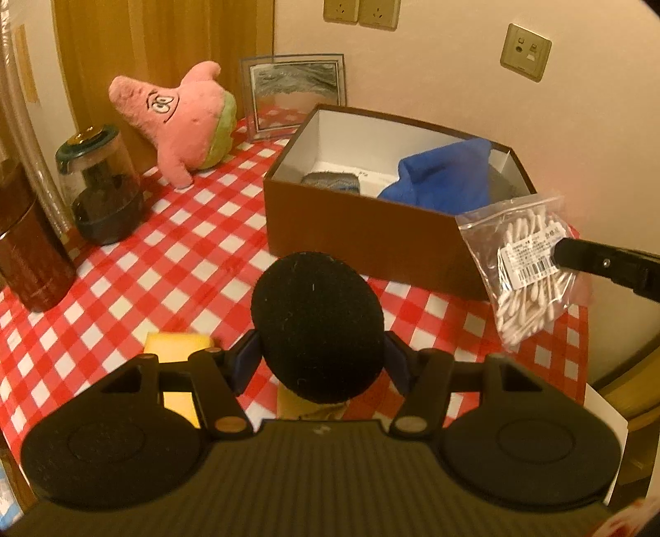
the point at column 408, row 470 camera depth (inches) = 2
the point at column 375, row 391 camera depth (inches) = 11
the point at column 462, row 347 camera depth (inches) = 12
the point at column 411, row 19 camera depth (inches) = 17
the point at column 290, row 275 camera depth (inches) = 6
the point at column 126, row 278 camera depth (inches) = 14
